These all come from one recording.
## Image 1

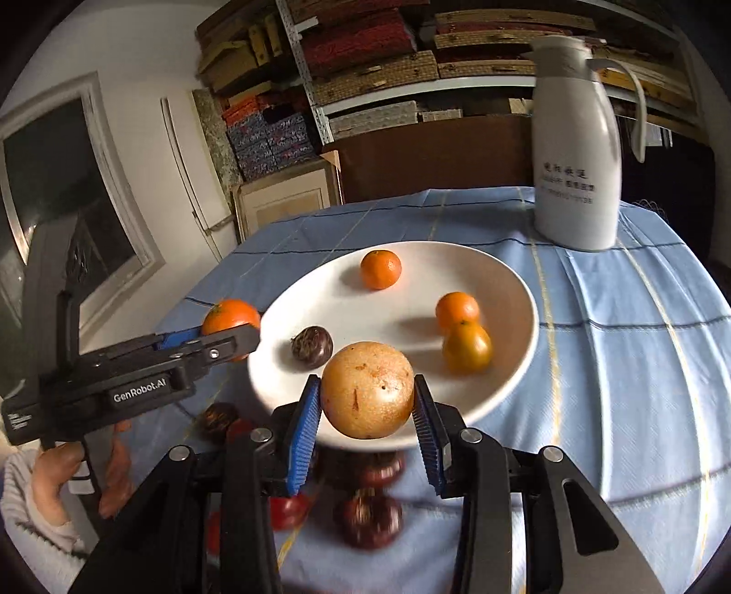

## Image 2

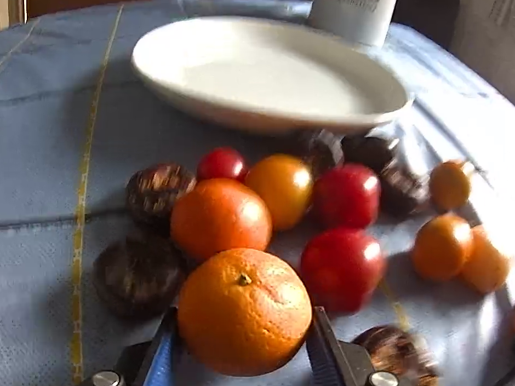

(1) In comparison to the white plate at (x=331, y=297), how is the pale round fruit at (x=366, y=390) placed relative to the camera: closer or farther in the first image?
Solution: closer
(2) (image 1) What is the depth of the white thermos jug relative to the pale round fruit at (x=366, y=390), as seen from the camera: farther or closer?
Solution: farther
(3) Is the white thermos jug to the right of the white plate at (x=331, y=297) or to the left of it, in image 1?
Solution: right
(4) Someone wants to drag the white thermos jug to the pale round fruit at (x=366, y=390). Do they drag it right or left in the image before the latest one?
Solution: left
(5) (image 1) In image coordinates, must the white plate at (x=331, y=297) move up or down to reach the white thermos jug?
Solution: up
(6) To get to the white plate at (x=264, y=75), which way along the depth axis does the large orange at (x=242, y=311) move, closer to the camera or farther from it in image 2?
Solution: farther
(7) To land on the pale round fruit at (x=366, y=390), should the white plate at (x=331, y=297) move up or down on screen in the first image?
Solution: down
